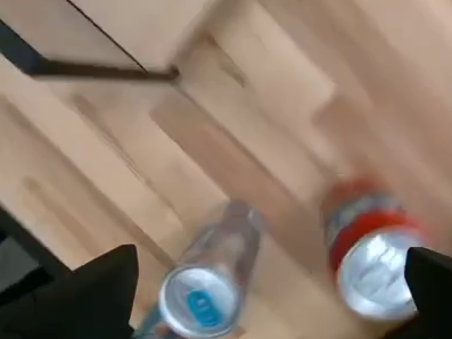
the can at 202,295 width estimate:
0.05 m
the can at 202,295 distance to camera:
0.22 m
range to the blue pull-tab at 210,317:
0.22 m
